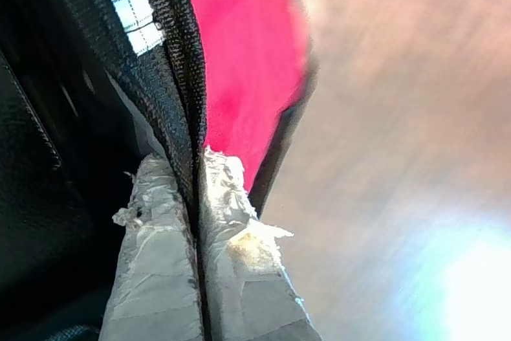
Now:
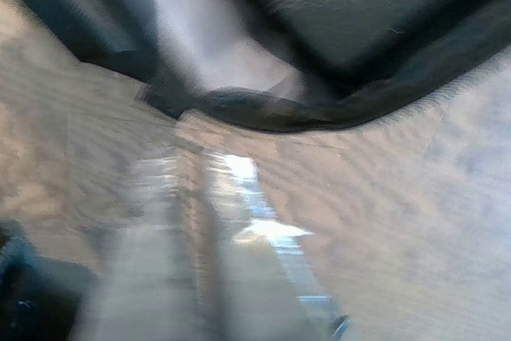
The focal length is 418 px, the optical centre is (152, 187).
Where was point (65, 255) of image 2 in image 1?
out of view
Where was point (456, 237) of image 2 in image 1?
out of view
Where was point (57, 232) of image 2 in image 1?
out of view
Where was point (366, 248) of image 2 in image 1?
out of view
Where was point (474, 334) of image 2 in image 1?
out of view
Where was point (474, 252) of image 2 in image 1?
out of view
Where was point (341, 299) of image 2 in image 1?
out of view
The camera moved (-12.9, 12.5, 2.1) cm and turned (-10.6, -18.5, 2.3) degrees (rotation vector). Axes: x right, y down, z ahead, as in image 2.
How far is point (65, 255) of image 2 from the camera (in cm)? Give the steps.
Same point in image 1: out of view, so can't triangulate
Depth ~ 42.6 cm
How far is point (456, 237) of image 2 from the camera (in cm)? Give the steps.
Same point in image 1: out of view, so can't triangulate
Depth ~ 37.9 cm
